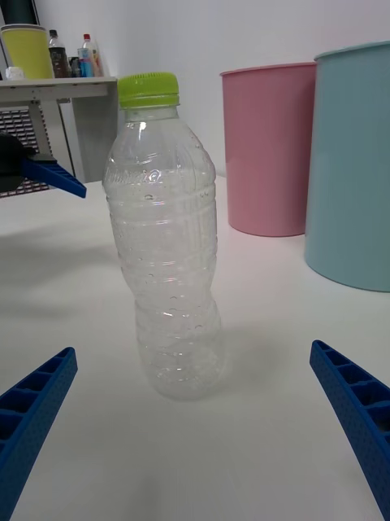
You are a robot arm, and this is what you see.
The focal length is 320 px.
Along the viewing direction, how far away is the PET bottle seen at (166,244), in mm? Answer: 170 millimetres.
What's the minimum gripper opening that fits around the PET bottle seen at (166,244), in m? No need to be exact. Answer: 0.06 metres.
